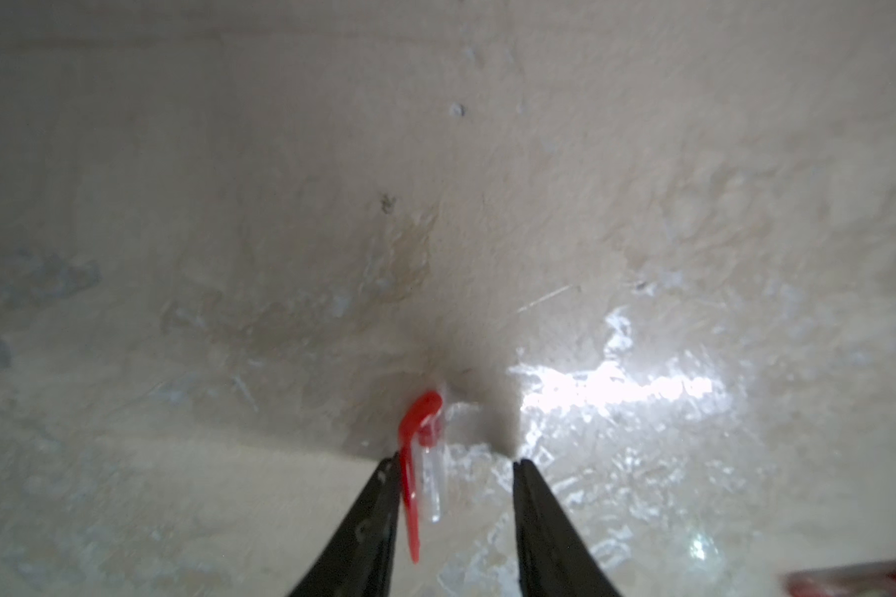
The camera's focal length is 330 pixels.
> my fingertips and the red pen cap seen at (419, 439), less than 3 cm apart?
yep
